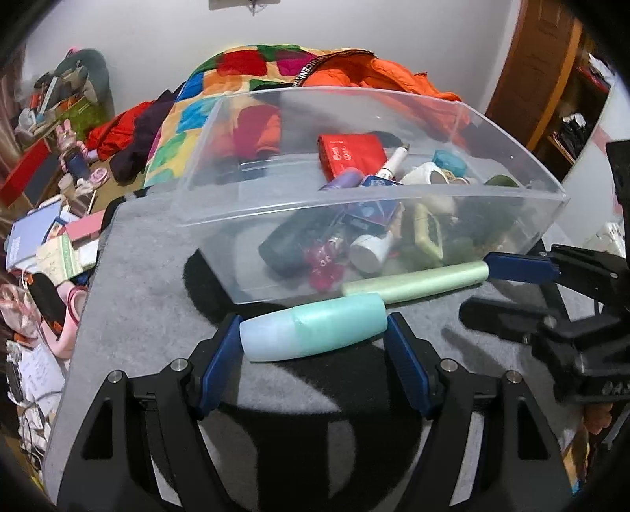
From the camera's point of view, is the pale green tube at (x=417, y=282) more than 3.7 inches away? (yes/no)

yes

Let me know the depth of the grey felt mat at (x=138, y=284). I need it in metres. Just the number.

0.132

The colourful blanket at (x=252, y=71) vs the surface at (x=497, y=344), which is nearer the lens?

surface at (x=497, y=344)

